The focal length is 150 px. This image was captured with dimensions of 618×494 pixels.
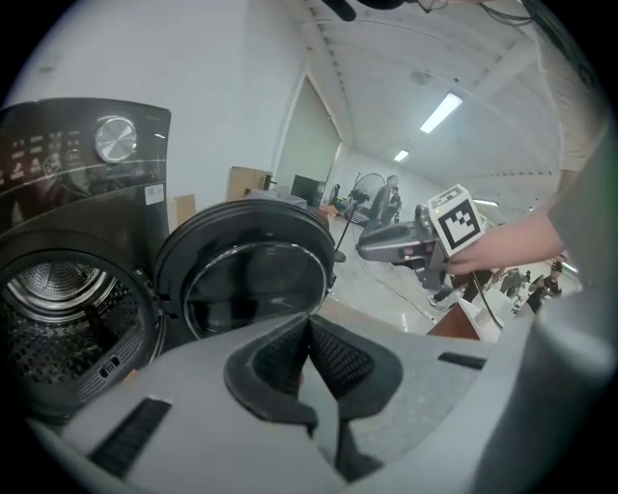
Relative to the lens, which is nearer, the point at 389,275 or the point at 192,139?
the point at 192,139

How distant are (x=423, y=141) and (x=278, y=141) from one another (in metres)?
3.503

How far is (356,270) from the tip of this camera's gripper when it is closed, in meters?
2.330

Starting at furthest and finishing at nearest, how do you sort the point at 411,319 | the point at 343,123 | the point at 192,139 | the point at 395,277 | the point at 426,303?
1. the point at 343,123
2. the point at 395,277
3. the point at 426,303
4. the point at 411,319
5. the point at 192,139

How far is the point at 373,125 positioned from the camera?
3.008 metres

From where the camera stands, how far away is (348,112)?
280.1 centimetres

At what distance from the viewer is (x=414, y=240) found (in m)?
0.184

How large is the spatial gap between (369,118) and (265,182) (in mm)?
3254

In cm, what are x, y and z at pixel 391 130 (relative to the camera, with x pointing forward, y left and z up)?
(282.6, -212.3, 280.8)

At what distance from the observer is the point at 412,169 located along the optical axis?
13.675 feet

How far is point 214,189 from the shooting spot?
1088 mm

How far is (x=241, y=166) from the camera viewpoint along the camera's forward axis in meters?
1.246

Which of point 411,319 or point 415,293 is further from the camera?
point 415,293

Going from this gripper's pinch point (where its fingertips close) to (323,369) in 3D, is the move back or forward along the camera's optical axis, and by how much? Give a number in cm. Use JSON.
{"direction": "back", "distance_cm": 3.1}

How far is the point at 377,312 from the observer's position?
1.480 metres

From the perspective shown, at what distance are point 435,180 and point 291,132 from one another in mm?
5291

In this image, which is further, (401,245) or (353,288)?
(353,288)

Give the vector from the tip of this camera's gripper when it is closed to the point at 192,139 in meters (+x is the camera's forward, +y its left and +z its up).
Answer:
(0.597, 0.785, 0.750)

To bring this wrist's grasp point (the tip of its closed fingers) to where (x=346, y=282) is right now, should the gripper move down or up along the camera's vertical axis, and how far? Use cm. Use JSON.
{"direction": "down", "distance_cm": 49.2}

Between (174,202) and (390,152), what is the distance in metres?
5.959

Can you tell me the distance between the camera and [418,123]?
2.017 meters

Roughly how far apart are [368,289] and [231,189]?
203.9 cm

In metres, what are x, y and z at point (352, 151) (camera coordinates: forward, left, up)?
(4.645, -1.651, 3.260)

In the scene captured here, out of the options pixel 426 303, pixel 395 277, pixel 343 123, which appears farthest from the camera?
pixel 343 123

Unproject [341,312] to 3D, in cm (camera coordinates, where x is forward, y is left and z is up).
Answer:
(124.1, -31.3, -64.9)

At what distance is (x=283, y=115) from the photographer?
1.372 meters

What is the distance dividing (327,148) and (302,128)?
1689 millimetres
